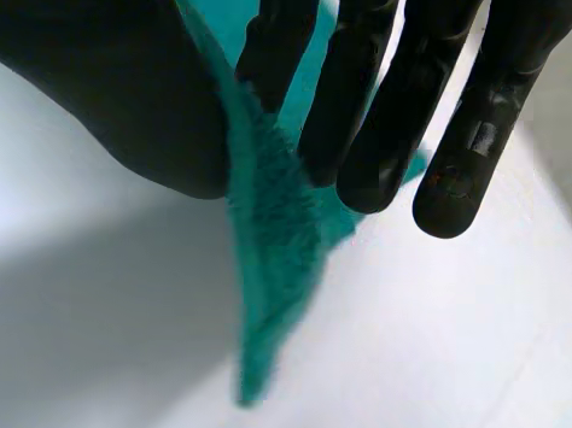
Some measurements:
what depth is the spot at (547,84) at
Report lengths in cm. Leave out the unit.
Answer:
61.7
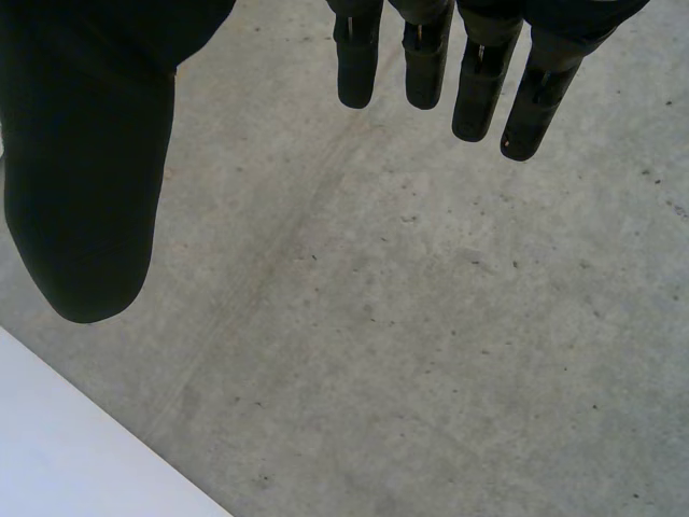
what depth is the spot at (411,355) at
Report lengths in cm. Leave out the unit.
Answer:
69.4
